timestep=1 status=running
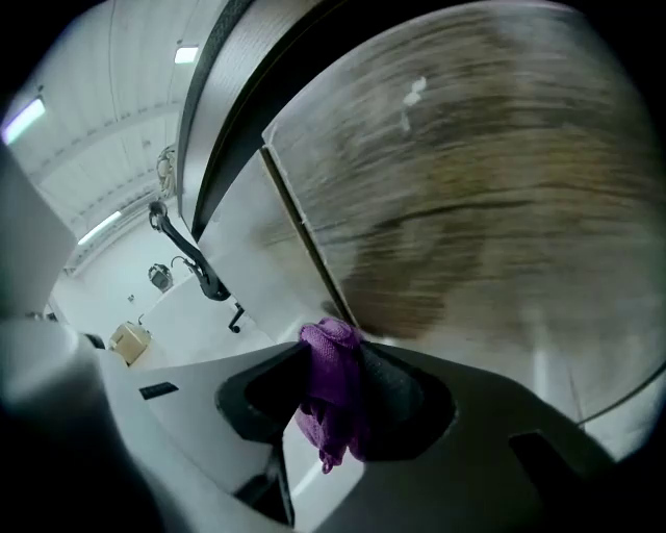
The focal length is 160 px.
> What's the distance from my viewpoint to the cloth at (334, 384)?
8.6 cm
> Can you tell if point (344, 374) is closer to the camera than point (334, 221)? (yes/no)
no
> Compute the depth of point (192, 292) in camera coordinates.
108.9 cm
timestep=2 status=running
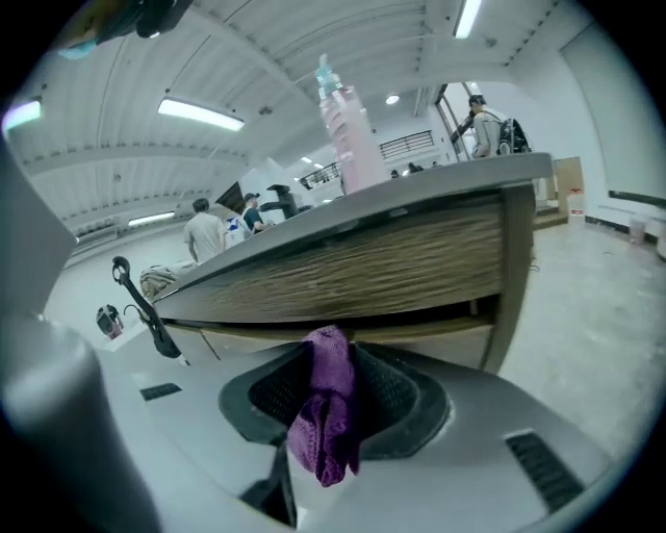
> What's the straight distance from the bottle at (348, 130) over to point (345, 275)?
14.3 cm
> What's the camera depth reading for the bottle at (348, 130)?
12.3 cm
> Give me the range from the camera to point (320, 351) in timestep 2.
9.8 cm
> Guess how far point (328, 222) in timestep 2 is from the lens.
6.6 cm
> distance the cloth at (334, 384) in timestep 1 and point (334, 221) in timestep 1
9.6 cm
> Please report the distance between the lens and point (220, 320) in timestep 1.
128.4 cm
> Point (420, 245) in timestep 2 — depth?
6.1 cm
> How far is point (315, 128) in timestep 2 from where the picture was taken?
231.7 cm
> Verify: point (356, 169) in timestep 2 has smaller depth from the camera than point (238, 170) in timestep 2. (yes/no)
yes
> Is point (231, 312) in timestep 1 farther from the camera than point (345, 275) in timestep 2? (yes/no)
yes
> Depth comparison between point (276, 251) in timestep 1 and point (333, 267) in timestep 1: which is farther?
point (276, 251) in timestep 1
